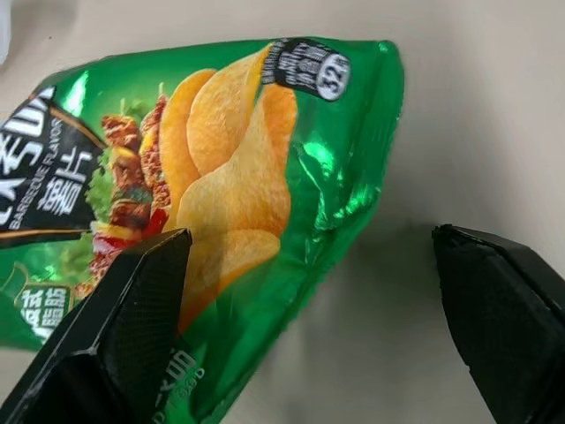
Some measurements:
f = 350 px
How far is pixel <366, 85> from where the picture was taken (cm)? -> 9.7 centimeters
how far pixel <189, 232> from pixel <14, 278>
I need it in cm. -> 6.4 centimeters
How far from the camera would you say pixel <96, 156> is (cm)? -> 11.6 centimeters
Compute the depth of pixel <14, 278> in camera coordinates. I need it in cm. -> 11.1 centimeters
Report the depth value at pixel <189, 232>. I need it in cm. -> 9.8 centimeters
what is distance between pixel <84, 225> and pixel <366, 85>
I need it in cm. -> 9.8 centimeters
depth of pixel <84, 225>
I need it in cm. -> 11.2 centimeters
